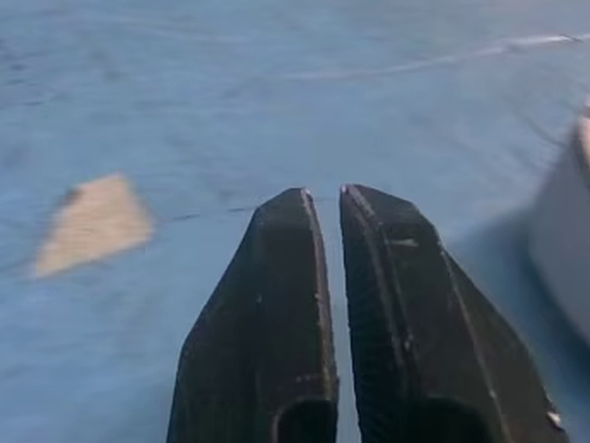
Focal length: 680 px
depth at the point at (260, 65): 0.23 m
the point at (358, 300) depth (from camera): 0.08 m
front-most of the point at (31, 178), the point at (230, 383): the point at (230, 383)
the point at (24, 108) depth estimate: 0.19 m
lens-to-point at (577, 325) distance: 0.15 m
the point at (489, 19) distance from lens: 0.30 m
